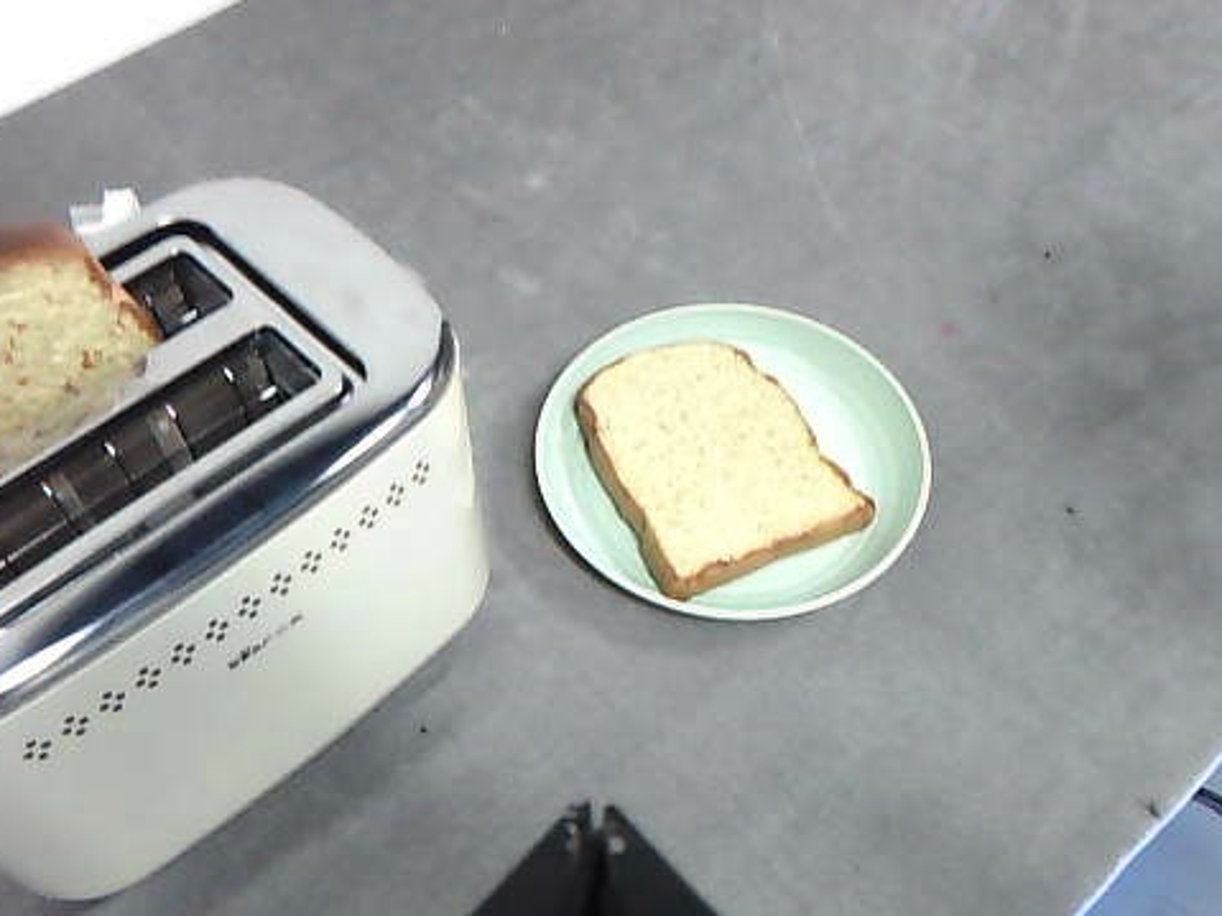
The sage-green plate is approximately 207 millimeters in width.
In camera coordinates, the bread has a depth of 595 millimeters.
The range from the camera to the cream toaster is 394 millimeters.
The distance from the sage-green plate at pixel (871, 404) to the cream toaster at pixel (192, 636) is 397 millimeters.
